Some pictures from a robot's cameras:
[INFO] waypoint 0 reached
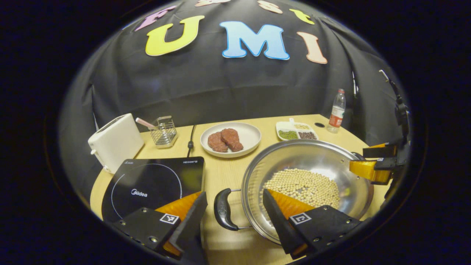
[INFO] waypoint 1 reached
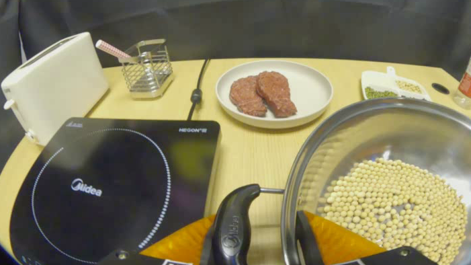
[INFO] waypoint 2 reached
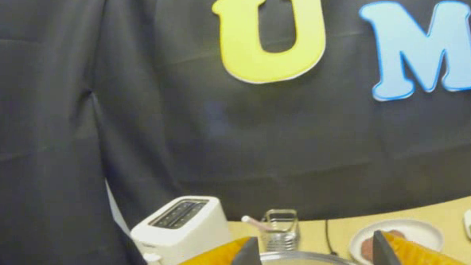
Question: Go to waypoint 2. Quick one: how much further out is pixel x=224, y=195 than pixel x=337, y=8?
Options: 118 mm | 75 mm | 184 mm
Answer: 184 mm

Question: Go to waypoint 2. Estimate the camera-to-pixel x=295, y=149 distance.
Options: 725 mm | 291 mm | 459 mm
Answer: 725 mm

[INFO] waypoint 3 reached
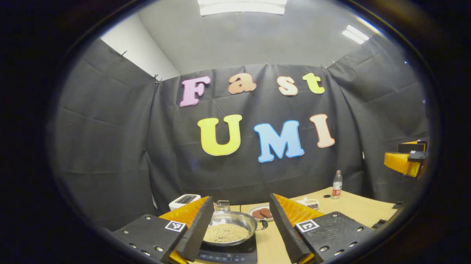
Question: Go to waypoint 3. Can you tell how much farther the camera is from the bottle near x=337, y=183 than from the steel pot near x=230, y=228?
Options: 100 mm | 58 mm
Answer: 100 mm

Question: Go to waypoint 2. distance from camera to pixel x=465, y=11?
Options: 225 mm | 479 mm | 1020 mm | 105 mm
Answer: 479 mm

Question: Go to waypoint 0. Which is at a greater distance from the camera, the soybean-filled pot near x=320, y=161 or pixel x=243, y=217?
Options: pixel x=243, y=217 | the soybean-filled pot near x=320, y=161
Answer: the soybean-filled pot near x=320, y=161

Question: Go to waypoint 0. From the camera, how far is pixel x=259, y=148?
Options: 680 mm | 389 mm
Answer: 389 mm

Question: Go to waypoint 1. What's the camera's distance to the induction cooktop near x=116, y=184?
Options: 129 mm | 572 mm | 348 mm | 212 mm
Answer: 212 mm

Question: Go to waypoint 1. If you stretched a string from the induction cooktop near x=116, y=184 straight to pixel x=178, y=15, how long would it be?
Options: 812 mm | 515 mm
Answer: 515 mm

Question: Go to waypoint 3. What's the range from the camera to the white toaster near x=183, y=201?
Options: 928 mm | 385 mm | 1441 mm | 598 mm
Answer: 598 mm

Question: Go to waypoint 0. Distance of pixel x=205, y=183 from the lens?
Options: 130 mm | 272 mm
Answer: 272 mm

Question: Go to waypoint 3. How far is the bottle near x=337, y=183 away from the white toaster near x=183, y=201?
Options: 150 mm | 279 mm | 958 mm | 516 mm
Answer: 958 mm

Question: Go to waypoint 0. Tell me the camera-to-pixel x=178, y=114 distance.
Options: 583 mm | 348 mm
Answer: 583 mm

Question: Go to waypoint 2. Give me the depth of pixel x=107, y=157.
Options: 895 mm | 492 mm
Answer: 895 mm

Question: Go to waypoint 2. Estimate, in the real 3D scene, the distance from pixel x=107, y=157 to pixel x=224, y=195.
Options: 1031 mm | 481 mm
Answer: 481 mm

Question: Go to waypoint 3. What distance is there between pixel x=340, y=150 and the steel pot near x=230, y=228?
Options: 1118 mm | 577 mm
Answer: 1118 mm

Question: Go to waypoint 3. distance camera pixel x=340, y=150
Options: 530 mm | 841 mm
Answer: 841 mm

